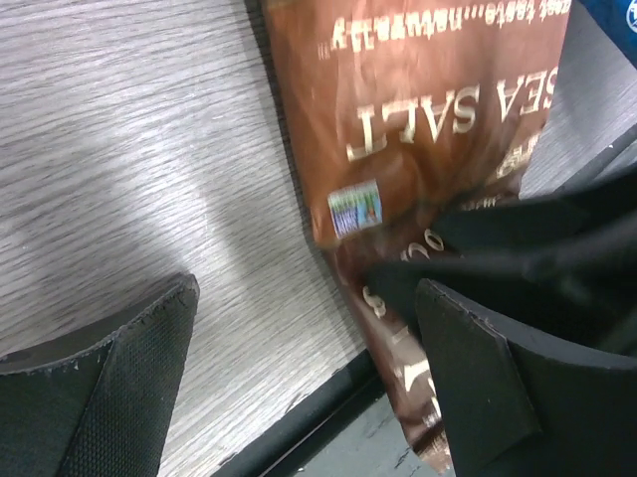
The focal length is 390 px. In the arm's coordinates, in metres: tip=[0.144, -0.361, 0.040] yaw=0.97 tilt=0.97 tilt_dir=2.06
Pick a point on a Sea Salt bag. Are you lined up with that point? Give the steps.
Sea Salt bag: at (418, 129)
Where the gripper would land, going straight down: (275, 279)
Offset right in the image: about 0.052 m
Offset up in the image: about 0.066 m
Image right, in the arm's axes = (cos(yaw), sin(yaw)) = (cos(0.97), sin(0.97)) = (0.565, 0.825)
Image up, in the arm's axes = (-sin(yaw), cos(yaw)) = (-0.825, 0.565)
Move = offset right * image right + offset up * image up = 0.052 * (0.565, 0.825) + 0.066 * (-0.825, 0.565) = (-0.025, 0.080) m
Target = tip + move = (0.144, -0.361) + (-0.025, 0.080) = (0.119, -0.281) m
Distance to move = sqrt((-0.025)^2 + 0.080^2) = 0.084 m
Lined up (within 0.02 m)? 0.084 >= 0.02, so no
